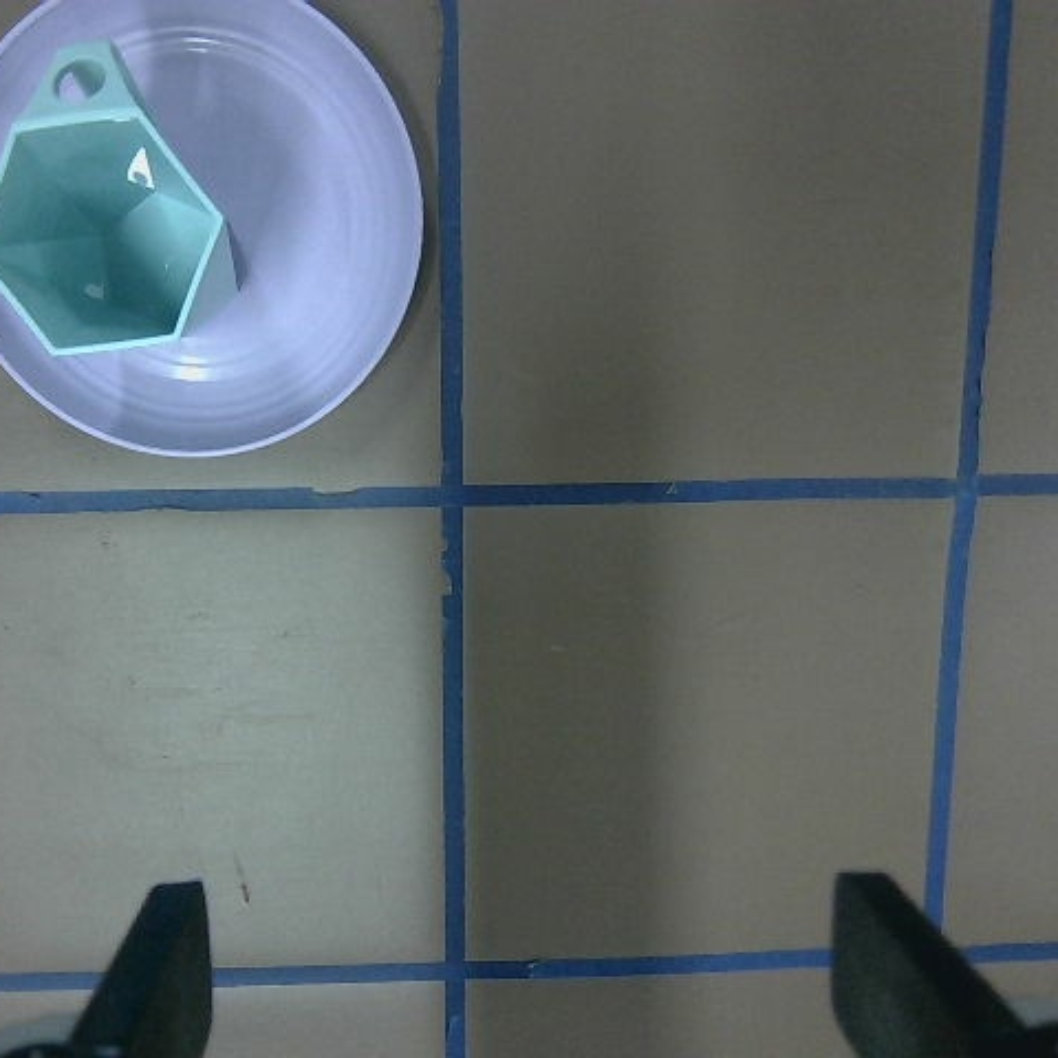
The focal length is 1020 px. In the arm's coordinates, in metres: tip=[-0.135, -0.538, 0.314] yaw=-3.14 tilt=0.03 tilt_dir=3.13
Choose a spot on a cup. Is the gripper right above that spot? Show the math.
Cup: pixel (100, 245)
Where the gripper would land: (443, 577)
Gap right in the image ≈ -0.148 m
Gap up in the image ≈ 0.153 m
Image right, in the arm's axes = (cos(yaw), sin(yaw)) = (cos(-3.14), sin(-3.14)) = (-1.000, -0.002)
Image up, in the arm's axes = (-sin(yaw), cos(yaw)) = (0.002, -1.000)
Move = gap right · image right + gap up · image up = -0.148 · (-1.000, -0.002) + 0.153 · (0.002, -1.000) = (0.148, -0.153) m
Target = tip + move = (-0.135, -0.538) + (0.148, -0.153) = (0.013, -0.691) m
Distance to move = √(0.148² + (-0.153)²) = 0.213 m
Lined up (within 0.02 m)? 0.213 ≥ 0.02, so no
